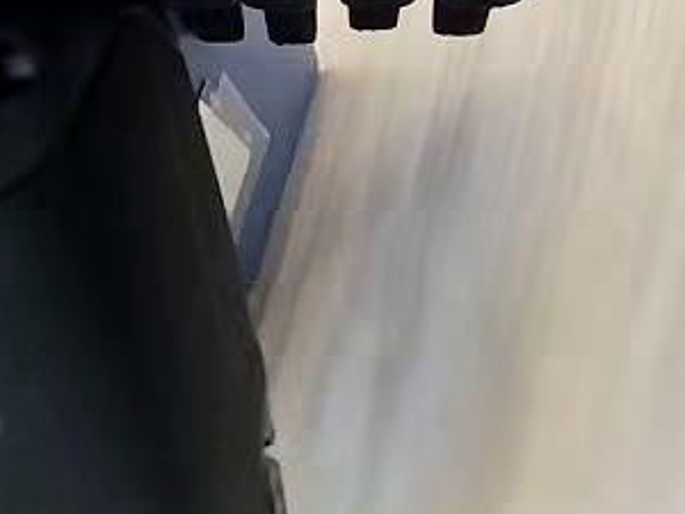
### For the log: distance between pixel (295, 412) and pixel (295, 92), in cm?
Around 9.2 cm, point to point.

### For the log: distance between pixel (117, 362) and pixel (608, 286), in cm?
Around 13.5 cm, point to point.

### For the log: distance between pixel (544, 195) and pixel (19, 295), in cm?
Around 14.5 cm, point to point.

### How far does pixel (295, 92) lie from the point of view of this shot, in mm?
Looks like 202 mm.

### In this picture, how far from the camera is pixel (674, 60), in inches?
6.6 in, roughly.

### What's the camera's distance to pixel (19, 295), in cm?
Its depth is about 5.4 cm.

